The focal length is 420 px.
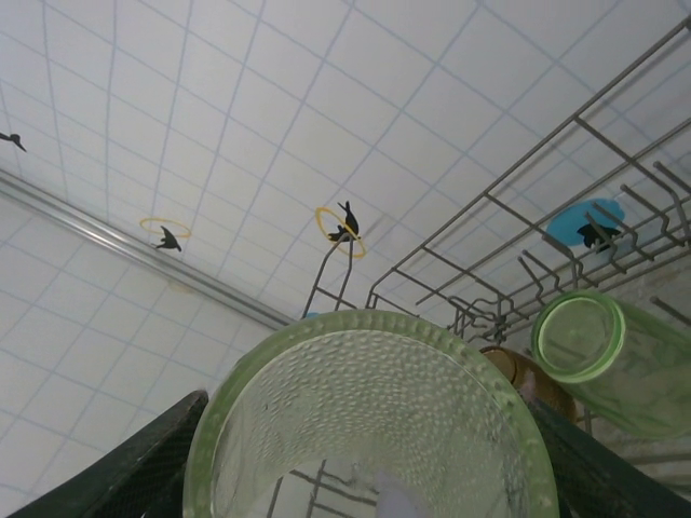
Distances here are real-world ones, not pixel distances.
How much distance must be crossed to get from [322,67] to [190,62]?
0.158 meters

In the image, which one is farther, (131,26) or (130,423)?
(130,423)

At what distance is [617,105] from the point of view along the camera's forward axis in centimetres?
37.3

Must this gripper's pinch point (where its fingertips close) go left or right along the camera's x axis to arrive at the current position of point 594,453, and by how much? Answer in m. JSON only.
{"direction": "right", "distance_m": 0.035}

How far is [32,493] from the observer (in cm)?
61.1

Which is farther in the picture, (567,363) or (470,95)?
(470,95)

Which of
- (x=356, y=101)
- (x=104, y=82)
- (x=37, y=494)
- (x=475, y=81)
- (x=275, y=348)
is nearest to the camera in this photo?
(x=275, y=348)

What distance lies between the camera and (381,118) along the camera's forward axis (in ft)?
1.495

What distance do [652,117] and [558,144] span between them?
0.078m

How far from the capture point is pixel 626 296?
0.413 meters

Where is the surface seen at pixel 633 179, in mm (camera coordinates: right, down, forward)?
(286, -81, 422)

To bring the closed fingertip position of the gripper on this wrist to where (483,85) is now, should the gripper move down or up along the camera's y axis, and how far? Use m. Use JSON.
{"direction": "up", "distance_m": 0.199}

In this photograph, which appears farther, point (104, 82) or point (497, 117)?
point (104, 82)

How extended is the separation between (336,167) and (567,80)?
267mm

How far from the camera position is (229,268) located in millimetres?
795

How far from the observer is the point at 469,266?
0.599m

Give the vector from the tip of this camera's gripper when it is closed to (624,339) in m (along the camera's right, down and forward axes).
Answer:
(0.161, 0.013, 0.154)

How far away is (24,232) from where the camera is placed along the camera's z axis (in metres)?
0.751

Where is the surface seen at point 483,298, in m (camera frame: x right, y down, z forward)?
(0.202, 0.059, 0.639)

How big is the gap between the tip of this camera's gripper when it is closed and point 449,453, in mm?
23

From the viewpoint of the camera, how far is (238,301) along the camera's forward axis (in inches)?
33.33

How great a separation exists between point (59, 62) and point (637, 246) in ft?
2.307

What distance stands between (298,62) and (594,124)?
295 millimetres

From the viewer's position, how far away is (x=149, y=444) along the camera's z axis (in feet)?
0.224

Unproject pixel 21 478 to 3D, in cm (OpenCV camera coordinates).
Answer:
(-48.1, 32.1, 61.2)

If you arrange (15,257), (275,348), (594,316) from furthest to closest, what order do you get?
(15,257), (594,316), (275,348)

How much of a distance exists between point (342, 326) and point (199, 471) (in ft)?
0.121
